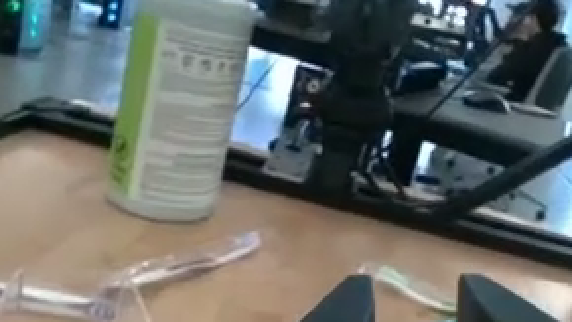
The depth at the surface at [97, 131] is 0.775 m.
The distance from the surface at [470, 143] to the surface at [135, 218] is 0.777 m.
A straight line from the surface at [212, 68] to the surface at [42, 291] would be 0.232 m long.
From the viewpoint of this photo, the surface at [494, 105] is 1.511 m away.
